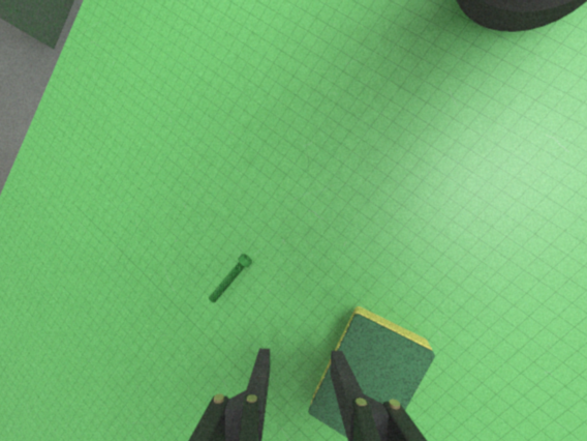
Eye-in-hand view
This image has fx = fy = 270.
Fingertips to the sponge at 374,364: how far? The sponge at 374,364 sits 55mm from the gripper's fingertips.
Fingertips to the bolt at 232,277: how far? The bolt at 232,277 sits 98mm from the gripper's fingertips.
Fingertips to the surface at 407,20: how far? The surface at 407,20 sits 254mm from the gripper's fingertips.
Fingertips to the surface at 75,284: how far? The surface at 75,284 sits 286mm from the gripper's fingertips.
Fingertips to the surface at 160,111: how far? The surface at 160,111 sits 262mm from the gripper's fingertips.
